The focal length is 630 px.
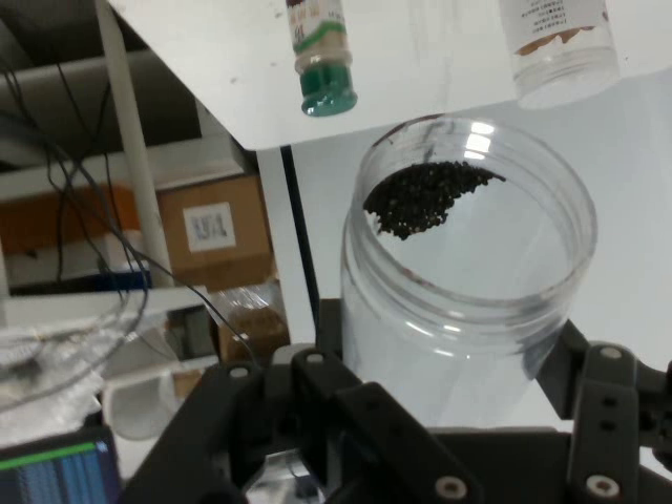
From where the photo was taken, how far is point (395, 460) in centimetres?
9.8

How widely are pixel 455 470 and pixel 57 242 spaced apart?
1.23 metres

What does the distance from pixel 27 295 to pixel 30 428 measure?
0.48m

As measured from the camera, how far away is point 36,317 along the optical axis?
0.73m

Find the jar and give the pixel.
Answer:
(467, 284)

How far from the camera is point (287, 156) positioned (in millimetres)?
993

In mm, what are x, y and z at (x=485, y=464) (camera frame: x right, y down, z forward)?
(25, 36, 107)

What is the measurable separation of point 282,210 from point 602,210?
0.53m

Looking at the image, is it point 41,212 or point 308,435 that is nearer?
point 308,435

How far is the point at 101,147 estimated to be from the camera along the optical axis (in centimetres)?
137.1

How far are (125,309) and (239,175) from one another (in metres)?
0.51

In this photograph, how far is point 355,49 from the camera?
0.59 meters

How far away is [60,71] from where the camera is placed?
48.69 inches

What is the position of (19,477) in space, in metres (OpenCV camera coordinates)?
(-0.501, 0.357, 1.011)

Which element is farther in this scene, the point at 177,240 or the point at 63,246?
the point at 177,240

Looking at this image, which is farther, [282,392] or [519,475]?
[282,392]

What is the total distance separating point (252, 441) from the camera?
0.14 meters

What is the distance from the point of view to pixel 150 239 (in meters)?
1.14
